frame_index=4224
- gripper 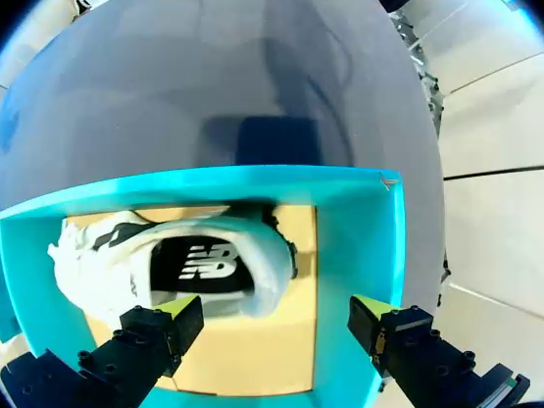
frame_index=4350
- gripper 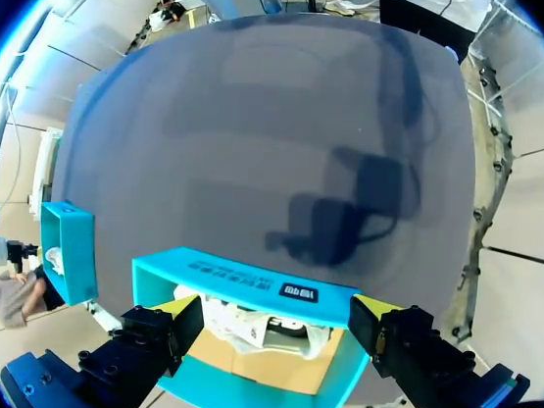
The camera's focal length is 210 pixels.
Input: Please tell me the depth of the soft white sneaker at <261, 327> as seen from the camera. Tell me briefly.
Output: Maybe 25.2 cm.
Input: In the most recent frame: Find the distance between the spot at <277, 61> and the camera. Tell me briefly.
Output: 38.1 cm.
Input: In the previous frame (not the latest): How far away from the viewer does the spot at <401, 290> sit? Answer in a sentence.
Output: Its depth is about 9.0 cm.
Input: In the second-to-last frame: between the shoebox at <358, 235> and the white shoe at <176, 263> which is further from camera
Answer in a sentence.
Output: The white shoe is the farther one.
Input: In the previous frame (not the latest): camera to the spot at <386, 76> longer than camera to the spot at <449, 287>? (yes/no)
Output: no
